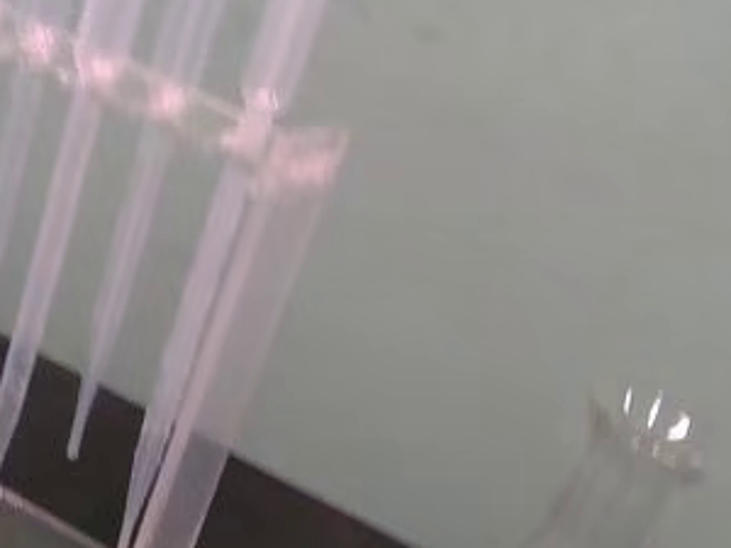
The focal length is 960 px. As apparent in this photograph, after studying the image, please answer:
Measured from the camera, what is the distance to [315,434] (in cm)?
73.2

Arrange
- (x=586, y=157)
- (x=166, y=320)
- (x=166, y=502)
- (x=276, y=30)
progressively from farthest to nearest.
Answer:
(x=166, y=320)
(x=586, y=157)
(x=166, y=502)
(x=276, y=30)

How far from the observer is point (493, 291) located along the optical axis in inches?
26.30

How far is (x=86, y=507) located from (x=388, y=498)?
37.6 cm

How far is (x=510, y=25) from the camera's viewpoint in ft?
2.077

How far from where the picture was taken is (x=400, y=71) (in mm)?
660

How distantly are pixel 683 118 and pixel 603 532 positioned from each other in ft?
1.306

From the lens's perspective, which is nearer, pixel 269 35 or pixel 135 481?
pixel 269 35

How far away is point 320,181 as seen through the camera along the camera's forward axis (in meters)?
0.283

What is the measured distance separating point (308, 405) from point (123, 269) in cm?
46.0

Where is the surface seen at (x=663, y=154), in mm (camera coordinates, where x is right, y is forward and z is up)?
(188, 618, 75)

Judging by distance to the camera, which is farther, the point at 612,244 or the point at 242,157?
the point at 612,244

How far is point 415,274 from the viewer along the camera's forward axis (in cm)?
68.3

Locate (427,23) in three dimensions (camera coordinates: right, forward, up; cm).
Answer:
(4.0, 64.8, 16.5)

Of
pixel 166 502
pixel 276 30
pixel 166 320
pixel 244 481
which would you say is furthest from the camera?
pixel 166 320

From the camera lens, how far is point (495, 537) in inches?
27.57

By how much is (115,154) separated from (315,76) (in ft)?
0.512

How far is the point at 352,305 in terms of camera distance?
703 millimetres

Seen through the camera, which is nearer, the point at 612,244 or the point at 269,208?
the point at 269,208

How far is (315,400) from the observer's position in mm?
726

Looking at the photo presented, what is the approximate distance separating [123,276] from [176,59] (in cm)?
6.6

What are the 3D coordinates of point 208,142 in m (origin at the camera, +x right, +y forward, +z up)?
(-0.044, 0.267, 0.036)

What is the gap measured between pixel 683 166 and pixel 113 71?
1.444 ft
